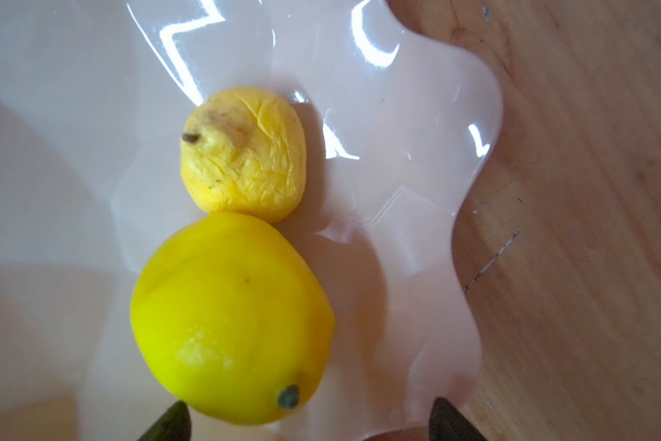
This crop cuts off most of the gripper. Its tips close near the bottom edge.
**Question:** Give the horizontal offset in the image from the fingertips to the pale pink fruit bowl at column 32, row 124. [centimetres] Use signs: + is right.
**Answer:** -13.0

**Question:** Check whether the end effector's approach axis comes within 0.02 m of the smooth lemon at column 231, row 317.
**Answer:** No

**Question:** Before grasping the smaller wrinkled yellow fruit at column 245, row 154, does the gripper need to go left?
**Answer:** Yes

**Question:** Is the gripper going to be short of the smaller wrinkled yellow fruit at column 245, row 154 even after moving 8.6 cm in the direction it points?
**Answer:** No

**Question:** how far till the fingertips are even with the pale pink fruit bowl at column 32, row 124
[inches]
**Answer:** 3.3

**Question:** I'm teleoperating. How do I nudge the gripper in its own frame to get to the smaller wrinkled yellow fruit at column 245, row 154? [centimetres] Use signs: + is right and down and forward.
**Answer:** (-2.5, -6.7, 4.7)

